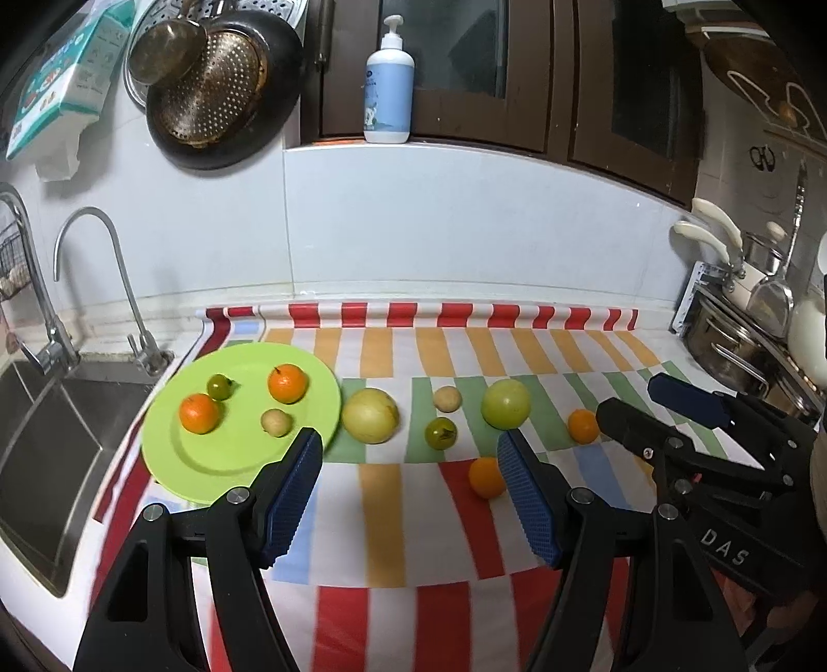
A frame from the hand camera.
Estimate the dark green fruit at <440, 432>'s real width, not how big it looks in the image. Report lengths in meters.
0.029 m.
The large green fruit at <506, 402> to the dark green fruit at <440, 432>, how far? Report lengths in meters.
0.070 m.
